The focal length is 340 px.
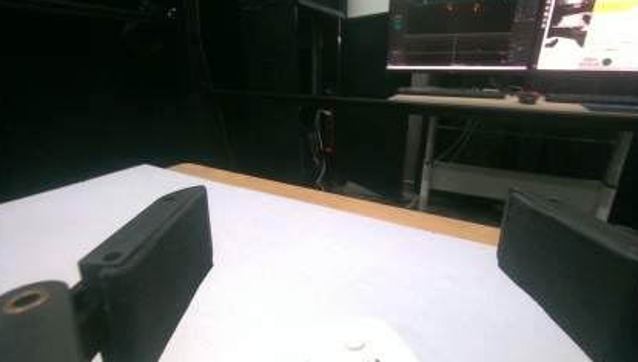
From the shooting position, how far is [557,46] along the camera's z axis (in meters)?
1.454

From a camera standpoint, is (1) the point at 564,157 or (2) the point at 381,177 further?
(2) the point at 381,177

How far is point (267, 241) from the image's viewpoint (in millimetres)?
427

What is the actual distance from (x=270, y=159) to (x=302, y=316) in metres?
1.671

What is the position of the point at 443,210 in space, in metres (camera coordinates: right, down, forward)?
(0.752, 0.178, 2.031)

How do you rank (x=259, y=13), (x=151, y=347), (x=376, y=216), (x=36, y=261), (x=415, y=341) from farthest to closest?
1. (x=259, y=13)
2. (x=376, y=216)
3. (x=36, y=261)
4. (x=415, y=341)
5. (x=151, y=347)

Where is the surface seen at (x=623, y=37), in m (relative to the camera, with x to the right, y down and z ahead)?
(1.224, -0.577, 1.347)

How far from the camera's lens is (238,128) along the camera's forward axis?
1824 mm

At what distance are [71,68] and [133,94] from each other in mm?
227

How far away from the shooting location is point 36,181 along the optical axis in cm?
99.0

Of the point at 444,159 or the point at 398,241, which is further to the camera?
the point at 444,159

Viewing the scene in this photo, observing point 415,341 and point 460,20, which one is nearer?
point 415,341

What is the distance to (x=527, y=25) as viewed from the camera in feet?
4.849

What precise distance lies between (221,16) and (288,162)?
80.6 cm

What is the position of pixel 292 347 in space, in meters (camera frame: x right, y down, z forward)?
(-0.021, 0.133, 0.267)

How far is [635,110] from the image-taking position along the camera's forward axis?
3.516ft

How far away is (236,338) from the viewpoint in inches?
10.83

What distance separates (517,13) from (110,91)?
1.704 m

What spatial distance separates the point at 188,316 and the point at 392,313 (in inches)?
7.20

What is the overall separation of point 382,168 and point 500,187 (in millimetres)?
772

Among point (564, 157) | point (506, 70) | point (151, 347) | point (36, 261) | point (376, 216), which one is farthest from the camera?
point (564, 157)

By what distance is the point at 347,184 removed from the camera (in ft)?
8.330

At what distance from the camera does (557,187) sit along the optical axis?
1635mm
